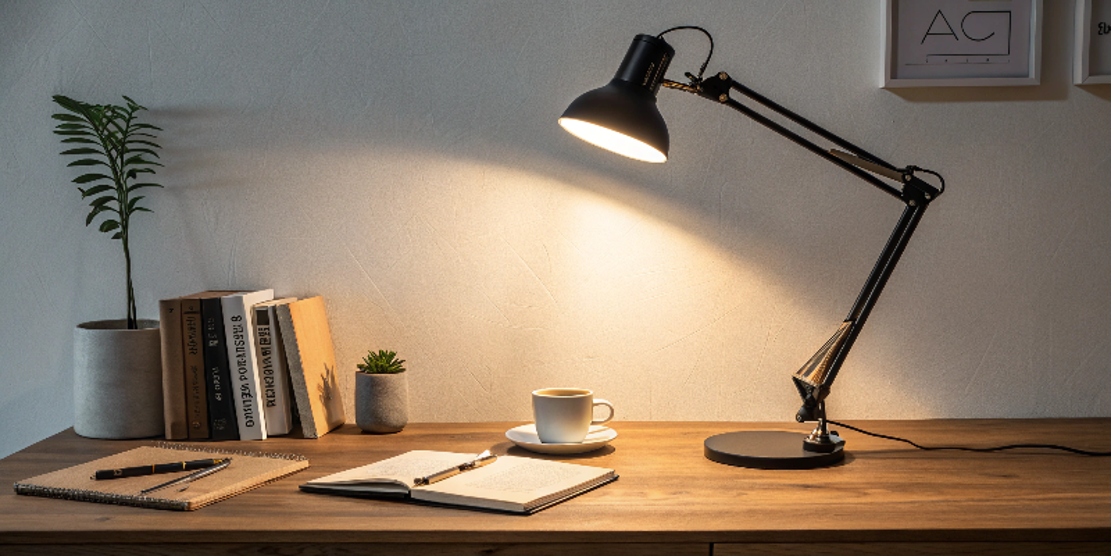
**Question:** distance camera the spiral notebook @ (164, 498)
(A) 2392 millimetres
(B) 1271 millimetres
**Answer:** (B)

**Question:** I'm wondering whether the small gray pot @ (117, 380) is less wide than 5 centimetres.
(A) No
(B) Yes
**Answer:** (A)

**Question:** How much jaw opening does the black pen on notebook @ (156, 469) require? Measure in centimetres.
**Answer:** 1.3 centimetres

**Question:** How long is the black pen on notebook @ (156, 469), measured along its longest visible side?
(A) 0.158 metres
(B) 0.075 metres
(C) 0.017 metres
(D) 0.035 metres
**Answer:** (A)

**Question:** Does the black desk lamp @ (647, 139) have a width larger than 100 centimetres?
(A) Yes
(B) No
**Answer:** (B)

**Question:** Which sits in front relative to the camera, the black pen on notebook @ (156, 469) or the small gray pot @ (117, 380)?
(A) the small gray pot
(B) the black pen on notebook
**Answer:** (B)

